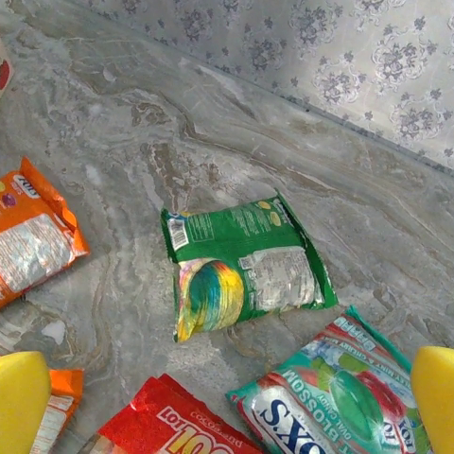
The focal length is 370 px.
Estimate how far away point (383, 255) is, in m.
0.408
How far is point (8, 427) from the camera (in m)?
0.078
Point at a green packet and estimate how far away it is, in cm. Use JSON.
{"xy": [245, 270], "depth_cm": 33.0}
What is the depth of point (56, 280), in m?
0.350
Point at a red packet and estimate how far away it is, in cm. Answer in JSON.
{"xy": [169, 426], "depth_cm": 25.4}
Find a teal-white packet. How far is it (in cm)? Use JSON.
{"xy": [340, 398], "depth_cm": 28.6}
